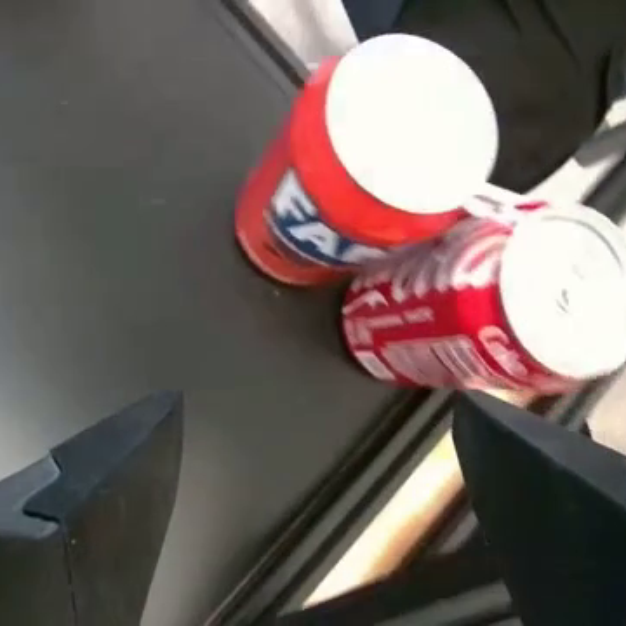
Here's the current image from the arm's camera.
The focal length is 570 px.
Q: What forward distance along the approach axis separates the fingertips from the red soda can located at (x=369, y=173) in meters? Just the number.
A: 0.067
Q: To grab the red soda can located at (x=369, y=173), do I steer left or right?
A: right
Q: wrist view, fingers at the red soda can located at (x=369, y=173), up or down?
A: up
